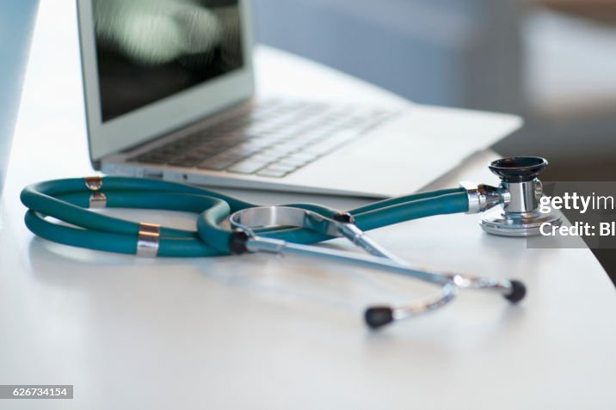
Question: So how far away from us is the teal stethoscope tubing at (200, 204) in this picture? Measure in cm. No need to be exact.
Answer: 94

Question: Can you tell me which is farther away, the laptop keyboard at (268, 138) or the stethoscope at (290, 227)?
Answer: laptop keyboard

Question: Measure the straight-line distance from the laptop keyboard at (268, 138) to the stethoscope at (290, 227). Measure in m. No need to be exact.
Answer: 0.21

